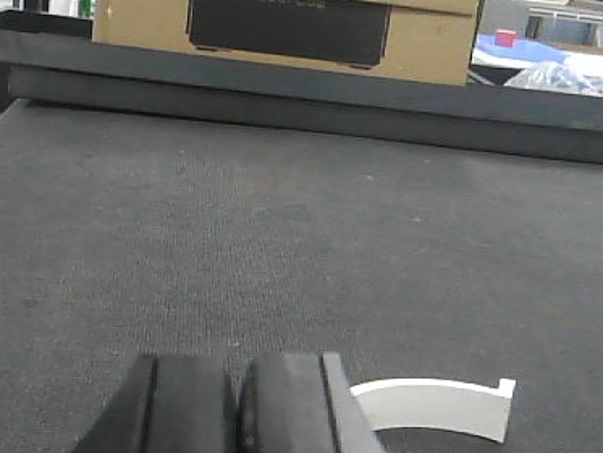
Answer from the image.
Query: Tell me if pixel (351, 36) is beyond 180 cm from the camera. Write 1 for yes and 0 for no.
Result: 0
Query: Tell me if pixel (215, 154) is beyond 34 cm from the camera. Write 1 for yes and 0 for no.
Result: 1
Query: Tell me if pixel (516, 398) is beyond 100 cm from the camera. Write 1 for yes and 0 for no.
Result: 0
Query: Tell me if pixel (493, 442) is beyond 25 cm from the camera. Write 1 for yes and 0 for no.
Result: 1
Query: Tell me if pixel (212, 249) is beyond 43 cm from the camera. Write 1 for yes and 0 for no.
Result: 1
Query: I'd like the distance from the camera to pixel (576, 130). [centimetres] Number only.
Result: 100.6
